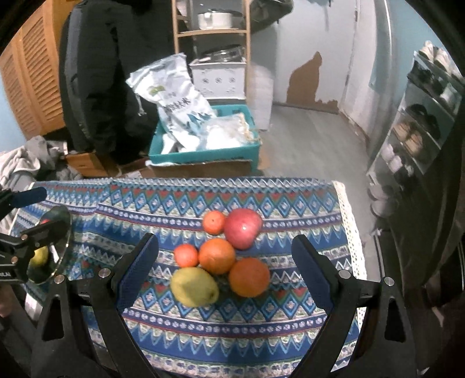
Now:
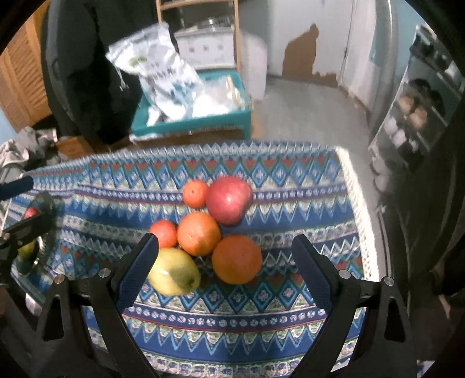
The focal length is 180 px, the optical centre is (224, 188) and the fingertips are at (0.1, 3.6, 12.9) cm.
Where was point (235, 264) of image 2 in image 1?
[249, 281]
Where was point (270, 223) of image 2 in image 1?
[276, 248]
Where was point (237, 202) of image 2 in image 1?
[251, 231]
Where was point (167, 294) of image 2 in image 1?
[187, 307]
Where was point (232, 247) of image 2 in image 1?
[246, 267]
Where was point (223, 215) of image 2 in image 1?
[238, 241]
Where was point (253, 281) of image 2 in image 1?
[261, 295]
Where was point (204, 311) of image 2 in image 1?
[220, 321]
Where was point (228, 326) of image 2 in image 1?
[240, 333]
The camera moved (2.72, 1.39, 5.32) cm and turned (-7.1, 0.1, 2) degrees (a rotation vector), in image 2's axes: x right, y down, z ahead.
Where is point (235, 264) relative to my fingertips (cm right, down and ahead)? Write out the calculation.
In image 1: (249, 281)
Lens distortion: too large to triangulate
Depth ≈ 20.1 cm
Right of the camera ≈ 1.3 cm
Down from the camera ≈ 9.1 cm
From the fingertips = (right, down, depth) - fingertips = (1.3, 9.1, 20.1) - (0.1, 3.6, 12.9) = (1.2, 5.5, 7.2) cm
Is that point where the fingertips would close? no
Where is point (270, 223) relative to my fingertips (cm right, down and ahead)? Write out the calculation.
In image 1: (276, 248)
Lens distortion: small
With the camera's turn undone = (276, 248) rotated by (7.1, -0.1, -2) degrees = (276, 222)
Disparity in x = 276 - 270 = 6 px, too small to triangulate
Depth ≈ 28.1 cm
Right of the camera ≈ 7.3 cm
Down from the camera ≈ 5.8 cm
From the fingertips = (right, down, depth) - fingertips = (7.3, 5.8, 28.1) - (0.1, 3.6, 12.9) = (7.2, 2.2, 15.2) cm
Is that point where the fingertips would close? no
